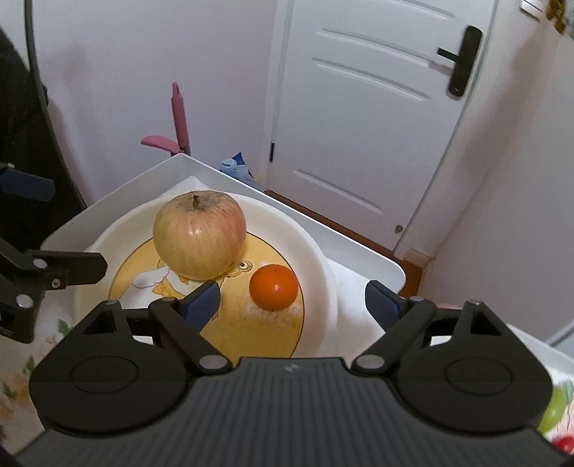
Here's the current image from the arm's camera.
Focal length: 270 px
depth of the white tray at (x=373, y=257)
Answer in cm. Number only.
Answer:
21.8
Tell me how far into the scene the white plate at (x=315, y=251) sits, measured from the camera. Answer in cm. Number only.
Answer:
21.2
Tell me the distance between the white plate at (x=315, y=251) and the white door at (x=366, y=118). Answer in cm. Number only.
Answer:
92.9
What's the as-the-crow-flies distance from the small orange at (x=273, y=286) to the surface at (x=207, y=259), in cm? Number only.
Answer:
5.0
The surface at (x=306, y=125) is further than the small orange at (x=273, y=286) by how much, in cm? Number only.
Answer:
95.6
